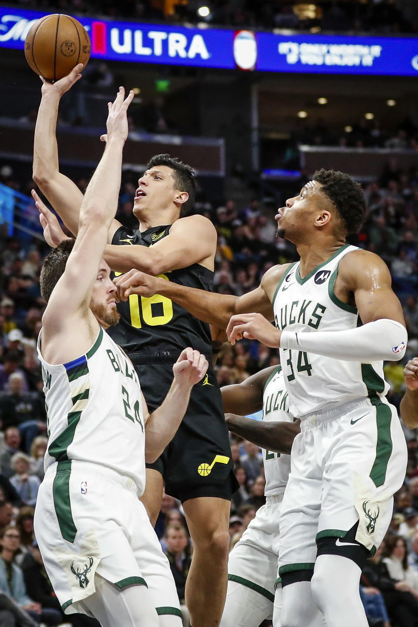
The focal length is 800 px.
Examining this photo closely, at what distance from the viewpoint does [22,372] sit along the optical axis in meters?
11.0

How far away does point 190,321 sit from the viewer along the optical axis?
4.91 m

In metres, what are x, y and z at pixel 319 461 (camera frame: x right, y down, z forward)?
(0.55, 0.73, 3.96)

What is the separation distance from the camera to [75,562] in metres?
3.27

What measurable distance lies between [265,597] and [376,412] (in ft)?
4.58

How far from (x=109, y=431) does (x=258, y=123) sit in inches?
995

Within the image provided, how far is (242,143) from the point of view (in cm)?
2477

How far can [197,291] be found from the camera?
4691 mm

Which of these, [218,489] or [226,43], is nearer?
[218,489]

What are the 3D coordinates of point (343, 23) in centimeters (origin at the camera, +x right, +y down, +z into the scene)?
(427, -922, 2541)

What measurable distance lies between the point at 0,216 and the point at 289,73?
1225 cm

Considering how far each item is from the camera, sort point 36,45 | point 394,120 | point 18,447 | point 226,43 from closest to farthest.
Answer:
point 36,45 < point 18,447 < point 226,43 < point 394,120

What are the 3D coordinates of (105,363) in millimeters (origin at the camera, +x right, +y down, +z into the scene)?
(-472, 228, 3631)

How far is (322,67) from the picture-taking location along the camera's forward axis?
2417 centimetres

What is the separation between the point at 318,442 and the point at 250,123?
22407 millimetres

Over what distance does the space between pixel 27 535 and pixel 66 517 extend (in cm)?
524

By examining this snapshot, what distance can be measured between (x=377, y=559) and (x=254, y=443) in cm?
564

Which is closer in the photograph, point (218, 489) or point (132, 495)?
point (132, 495)

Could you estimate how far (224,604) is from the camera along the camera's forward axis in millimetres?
4652

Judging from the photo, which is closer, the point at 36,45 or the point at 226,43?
the point at 36,45

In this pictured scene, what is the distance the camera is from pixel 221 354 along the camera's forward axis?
12500mm

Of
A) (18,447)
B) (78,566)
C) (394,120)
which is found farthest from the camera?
(394,120)

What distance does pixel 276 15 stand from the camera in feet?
82.6
